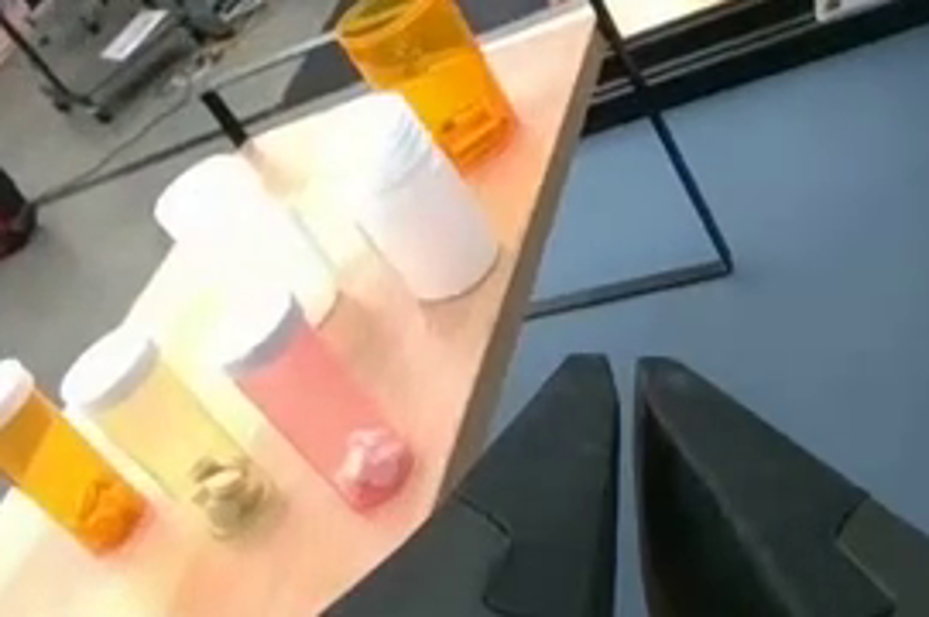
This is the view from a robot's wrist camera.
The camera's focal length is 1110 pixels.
What is the length of the pink bottle at its widest or tallest, whichever is longer? -> 2.7 inches
Does the pink bottle stretch wider than 0.42 inches? True or false? -> true
